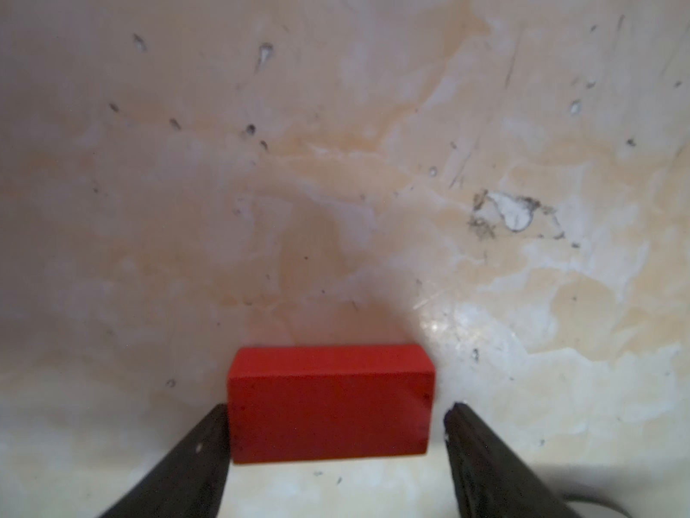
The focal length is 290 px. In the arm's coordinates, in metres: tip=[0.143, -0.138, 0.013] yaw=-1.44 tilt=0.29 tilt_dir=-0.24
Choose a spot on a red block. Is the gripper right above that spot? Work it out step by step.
Red block: pixel (330, 386)
Going straight down, the gripper lands at: (339, 420)
Error right in the picture ≈ -0.003 m
Error up in the picture ≈ 0.018 m
Picture right, in the arm's axes = (cos(yaw), sin(yaw)) = (cos(-1.44), sin(-1.44)) = (0.130, -0.991)
Picture up, in the arm's axes = (-sin(yaw), cos(yaw)) = (0.991, 0.130)
Move = error right · picture right + error up · picture up = -0.003 · (0.130, -0.991) + 0.018 · (0.991, 0.130) = (0.017, 0.005) m
Target = tip + move = (0.143, -0.138) + (0.017, 0.005) = (0.160, -0.133) m
Length of the move = √(0.017² + 0.005²) = 0.018 m
Lined up (within 0.02 m)? 0.018 < 0.02, so yes
